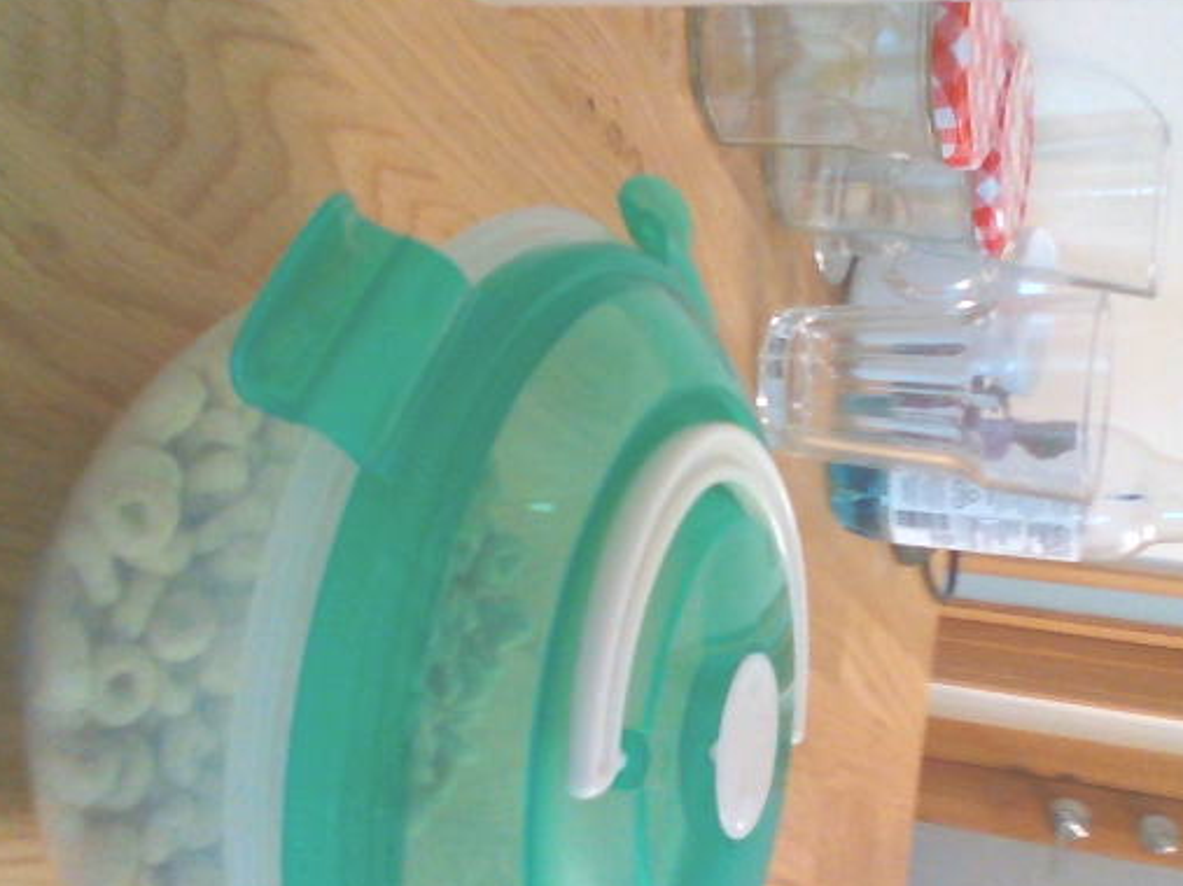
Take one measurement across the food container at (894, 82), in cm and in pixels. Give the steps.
Real size ≈ 10.6 cm
Edge pixels: (696, 85), (1002, 85)
Apparent size = 1002 - 696 = 306 px
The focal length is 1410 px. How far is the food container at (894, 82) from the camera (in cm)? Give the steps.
Distance from the camera = focal length * real size / apparent size = 1410 * 10.6 / 306 = 48.8 cm
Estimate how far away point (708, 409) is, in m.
0.229
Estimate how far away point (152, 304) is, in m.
0.283
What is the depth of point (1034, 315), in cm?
54.1
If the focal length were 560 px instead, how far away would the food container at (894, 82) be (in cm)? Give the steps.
Distance from the camera = focal length * real size / apparent size = 560 * 10.6 / 306 = 19.4 cm
